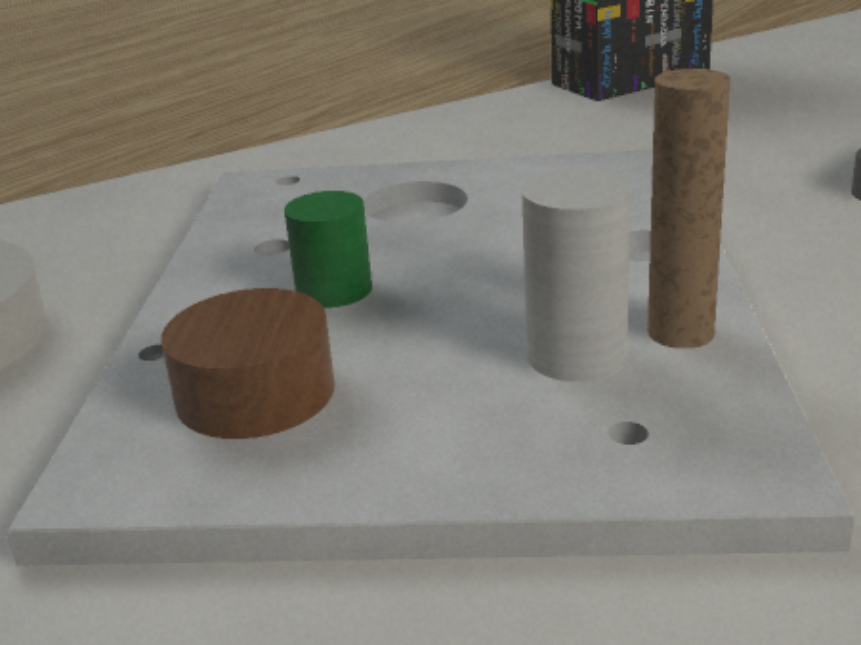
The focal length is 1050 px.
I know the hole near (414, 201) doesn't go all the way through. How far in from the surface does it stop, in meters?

0.008 m

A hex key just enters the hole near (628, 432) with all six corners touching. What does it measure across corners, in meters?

0.009 m

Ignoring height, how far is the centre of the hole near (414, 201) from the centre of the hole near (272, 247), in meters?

0.056 m

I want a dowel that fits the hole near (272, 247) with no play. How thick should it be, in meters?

0.012 m

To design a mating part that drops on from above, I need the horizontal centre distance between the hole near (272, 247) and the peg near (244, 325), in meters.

0.089 m

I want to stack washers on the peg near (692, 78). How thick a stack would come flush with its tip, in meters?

0.068 m

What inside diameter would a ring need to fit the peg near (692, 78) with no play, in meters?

0.017 m

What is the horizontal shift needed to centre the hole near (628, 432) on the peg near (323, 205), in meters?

0.109 m

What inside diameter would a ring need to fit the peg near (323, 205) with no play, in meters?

0.023 m

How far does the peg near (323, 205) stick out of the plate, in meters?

0.027 m

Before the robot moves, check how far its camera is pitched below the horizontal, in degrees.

29°

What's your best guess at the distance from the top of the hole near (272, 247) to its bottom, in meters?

0.004 m

